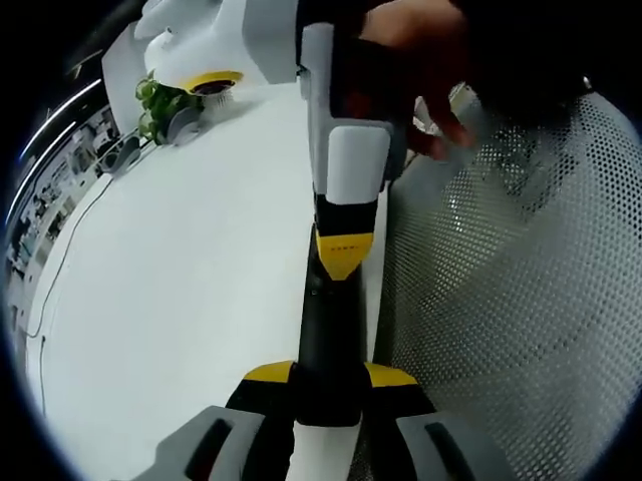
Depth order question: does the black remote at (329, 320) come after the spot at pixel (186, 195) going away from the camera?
no
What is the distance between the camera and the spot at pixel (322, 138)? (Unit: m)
Roughly 0.058 metres.
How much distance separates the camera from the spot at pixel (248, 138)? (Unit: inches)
I'd estimate 12.5 inches.
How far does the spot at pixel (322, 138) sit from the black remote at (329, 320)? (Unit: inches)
roughly 3.9 inches
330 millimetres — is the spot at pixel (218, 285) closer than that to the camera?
yes
